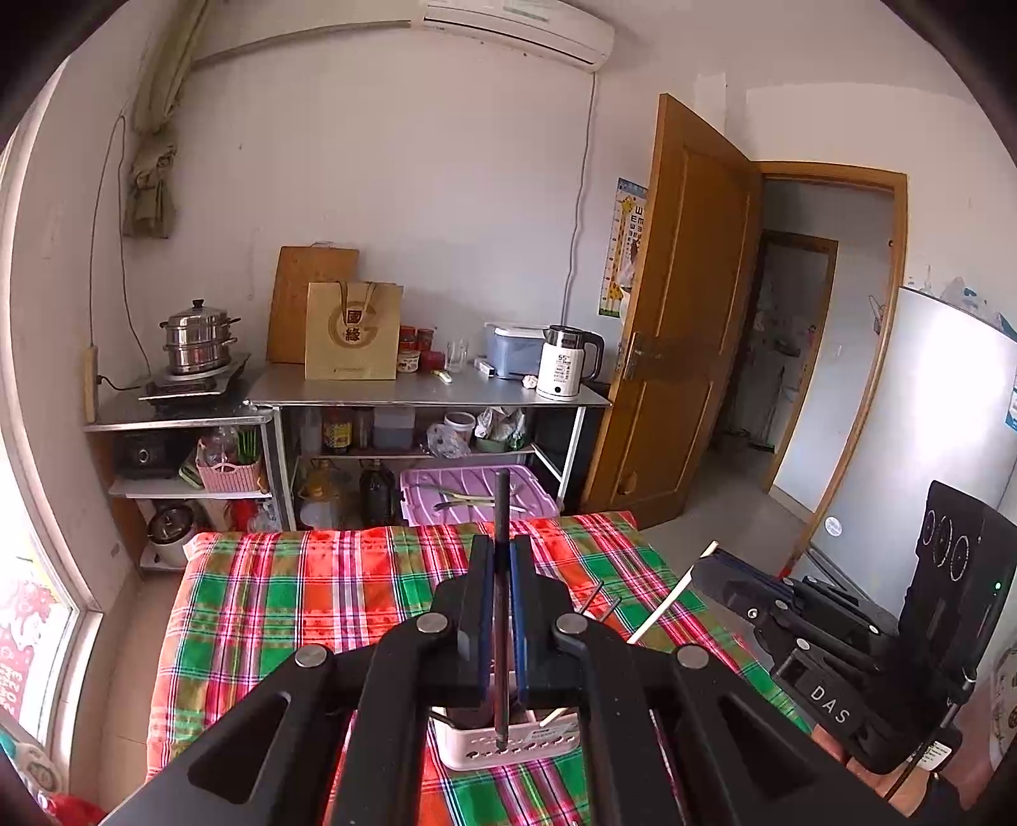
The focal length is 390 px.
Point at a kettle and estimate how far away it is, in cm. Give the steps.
Position in the image: (563, 356)
Edge pixels: (565, 398), (576, 328)
Apparent size = sqrt((576 - 565)^2 + (398 - 328)^2) = 71 px
True size: about 23.6 cm
Depth = focal length * true size / apparent size = 390 * 23.6 / 71 = 129.6 cm
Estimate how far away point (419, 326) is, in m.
1.465
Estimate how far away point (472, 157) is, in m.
1.222
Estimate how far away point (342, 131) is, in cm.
100.5
